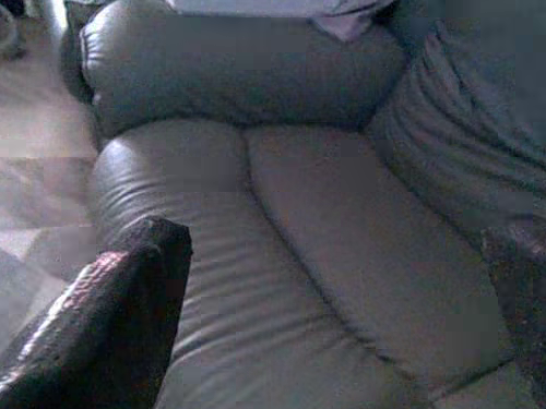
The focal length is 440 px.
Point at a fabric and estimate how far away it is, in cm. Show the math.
Position in the image: (244, 72)
Endpoints: (83, 69), (404, 58)
Size in pixels = sqrt((404 - 83)^2 + (69 - 58)^2) = 321 px
Real size: about 58.3 cm
Depth = focal length * real size / size in pixels = 440 * 58.3 / 321 = 79.9 cm
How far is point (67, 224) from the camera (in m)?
1.122
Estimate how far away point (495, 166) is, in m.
0.671
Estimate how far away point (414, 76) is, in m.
0.796
